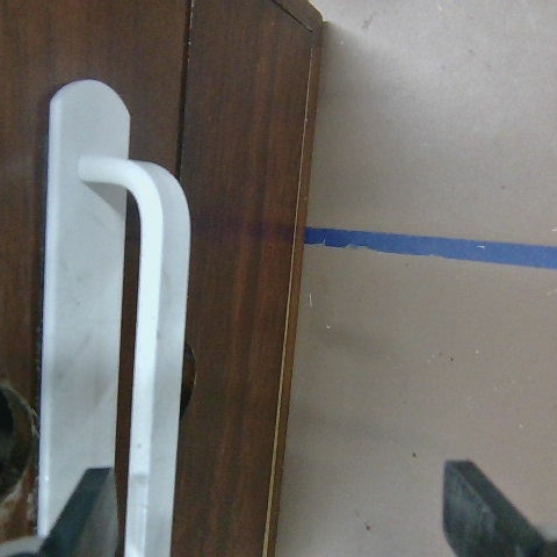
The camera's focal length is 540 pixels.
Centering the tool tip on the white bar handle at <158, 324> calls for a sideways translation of 3.2cm left.
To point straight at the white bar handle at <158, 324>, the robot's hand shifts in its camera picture up.
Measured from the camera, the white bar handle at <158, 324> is 14.1cm away.
